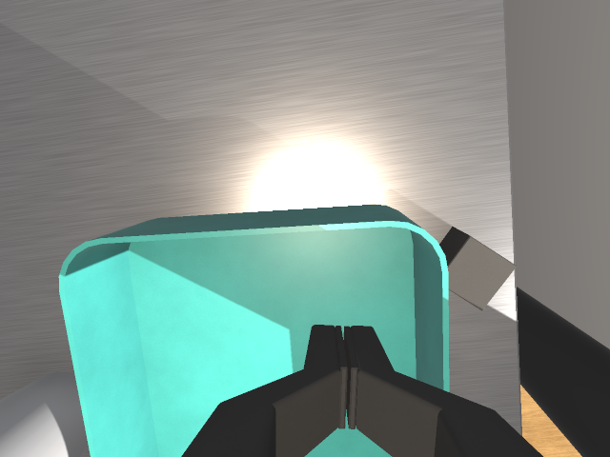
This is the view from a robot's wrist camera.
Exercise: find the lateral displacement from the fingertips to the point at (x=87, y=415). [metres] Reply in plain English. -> The left/right displacement of the point at (x=87, y=415) relative to the tool tip is 0.143 m left.
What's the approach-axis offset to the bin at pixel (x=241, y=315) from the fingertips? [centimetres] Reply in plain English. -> Only counting the approach direction, the bin at pixel (x=241, y=315) is forward of the fingertip plane by 15.2 cm.
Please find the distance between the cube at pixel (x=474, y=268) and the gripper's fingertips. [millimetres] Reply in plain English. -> From the fingertips, the distance to the cube at pixel (x=474, y=268) comes to 146 mm.
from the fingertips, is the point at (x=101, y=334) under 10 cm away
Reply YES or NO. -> NO
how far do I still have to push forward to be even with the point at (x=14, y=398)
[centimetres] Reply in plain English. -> In the gripper's forward direction, the gap from the tips to the point at (x=14, y=398) measures 11.6 cm.
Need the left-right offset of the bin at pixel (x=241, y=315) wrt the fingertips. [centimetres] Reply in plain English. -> The lateral shift required before the jaws line up with the bin at pixel (x=241, y=315) is 6.3 cm left.
